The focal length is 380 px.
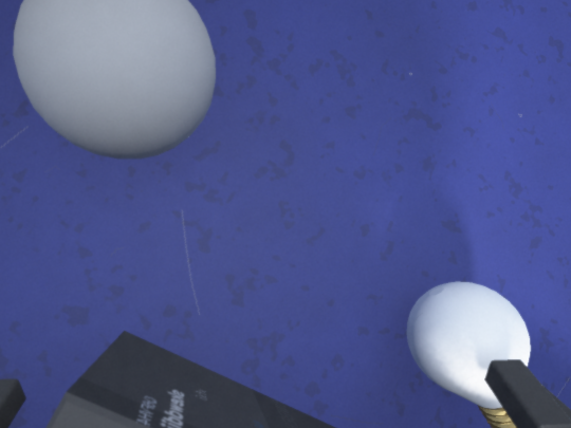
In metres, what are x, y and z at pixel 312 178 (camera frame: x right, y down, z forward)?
(0.008, -0.011, 0.119)

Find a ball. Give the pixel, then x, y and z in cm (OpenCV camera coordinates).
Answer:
(114, 59), at (-3.1, -2.8, 6.8)

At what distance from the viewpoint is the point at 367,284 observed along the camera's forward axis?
119 mm

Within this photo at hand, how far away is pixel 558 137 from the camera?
0.14 metres

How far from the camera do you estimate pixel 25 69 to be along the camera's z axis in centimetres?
7.1

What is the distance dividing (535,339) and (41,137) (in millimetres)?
168

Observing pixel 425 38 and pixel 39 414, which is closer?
pixel 39 414

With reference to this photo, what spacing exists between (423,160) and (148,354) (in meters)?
0.10

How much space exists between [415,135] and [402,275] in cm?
4.7

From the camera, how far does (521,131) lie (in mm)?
140

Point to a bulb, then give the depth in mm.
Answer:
[468, 345], 94 mm

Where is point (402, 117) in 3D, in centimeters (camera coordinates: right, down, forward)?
(3.9, -3.2, 12.9)

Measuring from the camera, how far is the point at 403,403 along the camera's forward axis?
0.12 metres

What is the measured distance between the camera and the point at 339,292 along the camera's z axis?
117mm

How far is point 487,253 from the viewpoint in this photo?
0.429 feet

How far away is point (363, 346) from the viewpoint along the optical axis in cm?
11.6

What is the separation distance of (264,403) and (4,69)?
115 mm
